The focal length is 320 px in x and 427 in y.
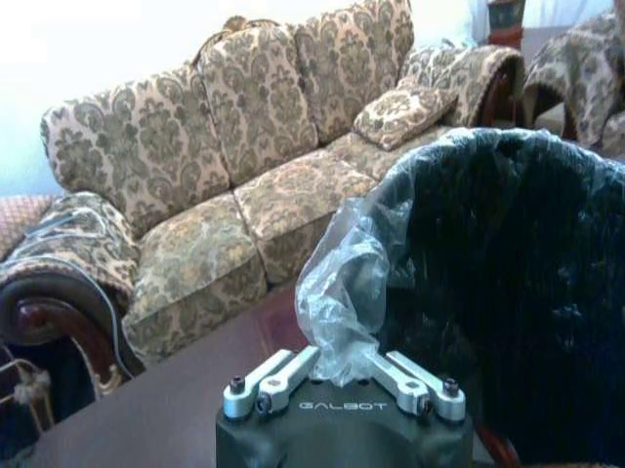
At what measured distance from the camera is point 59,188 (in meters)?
1.731

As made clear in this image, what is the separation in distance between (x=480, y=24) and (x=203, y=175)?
239.8cm

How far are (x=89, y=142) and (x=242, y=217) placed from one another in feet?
2.590

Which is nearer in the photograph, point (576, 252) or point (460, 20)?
point (576, 252)

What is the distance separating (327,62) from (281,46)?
0.884ft

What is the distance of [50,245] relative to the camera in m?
1.125

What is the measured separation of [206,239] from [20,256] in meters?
0.613

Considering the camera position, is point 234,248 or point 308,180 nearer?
point 234,248

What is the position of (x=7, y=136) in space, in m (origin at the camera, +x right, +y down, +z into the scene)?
(-1.583, -0.384, 1.620)

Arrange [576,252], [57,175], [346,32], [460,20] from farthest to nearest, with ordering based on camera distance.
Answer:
[460,20], [346,32], [57,175], [576,252]

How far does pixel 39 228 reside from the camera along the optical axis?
124.8cm

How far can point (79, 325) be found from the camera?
1111mm

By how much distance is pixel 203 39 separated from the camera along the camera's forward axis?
1.847m

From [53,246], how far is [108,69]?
3.054ft

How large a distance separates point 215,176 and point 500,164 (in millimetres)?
1649

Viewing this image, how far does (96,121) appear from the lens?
1501mm

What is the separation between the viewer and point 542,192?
22.9 centimetres

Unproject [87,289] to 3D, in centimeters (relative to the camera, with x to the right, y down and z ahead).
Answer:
(-80.0, 13.9, 110.1)

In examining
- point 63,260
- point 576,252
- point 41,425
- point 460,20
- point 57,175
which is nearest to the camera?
point 576,252

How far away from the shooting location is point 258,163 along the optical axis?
1.782 meters

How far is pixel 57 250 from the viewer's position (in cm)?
111.2

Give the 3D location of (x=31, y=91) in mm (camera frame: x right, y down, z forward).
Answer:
(-1450, -554, 1609)

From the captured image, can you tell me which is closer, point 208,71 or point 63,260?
point 63,260
